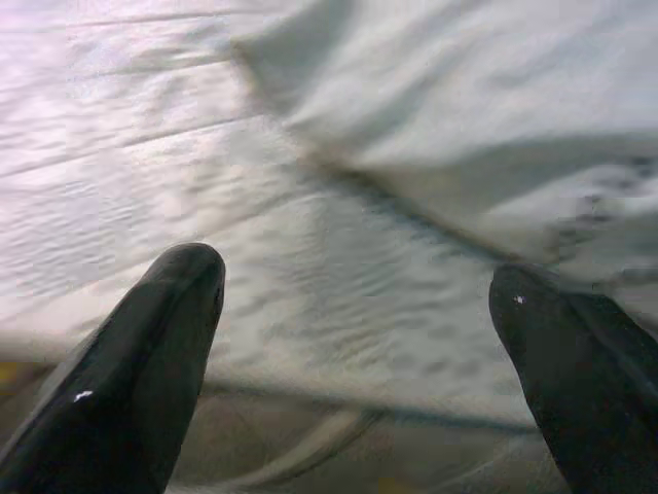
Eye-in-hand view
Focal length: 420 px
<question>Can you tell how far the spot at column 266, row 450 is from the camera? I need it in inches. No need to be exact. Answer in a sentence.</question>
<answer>The spot at column 266, row 450 is at a depth of 7 inches.</answer>
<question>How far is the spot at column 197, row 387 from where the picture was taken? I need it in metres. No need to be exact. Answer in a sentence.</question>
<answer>The camera sees the spot at column 197, row 387 at a depth of 0.08 metres.</answer>
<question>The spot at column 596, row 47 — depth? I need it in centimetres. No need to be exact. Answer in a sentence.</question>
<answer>From the viewpoint of this photo, the spot at column 596, row 47 is 19 centimetres away.</answer>
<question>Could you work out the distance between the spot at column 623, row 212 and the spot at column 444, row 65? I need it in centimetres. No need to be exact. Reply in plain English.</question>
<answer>Straight-line distance, the spot at column 623, row 212 to the spot at column 444, row 65: 11 centimetres.</answer>
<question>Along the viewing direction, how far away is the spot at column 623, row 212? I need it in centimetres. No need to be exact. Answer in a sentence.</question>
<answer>From the lens, the spot at column 623, row 212 is about 19 centimetres away.</answer>
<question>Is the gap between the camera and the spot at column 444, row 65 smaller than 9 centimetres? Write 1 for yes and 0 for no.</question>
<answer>0</answer>
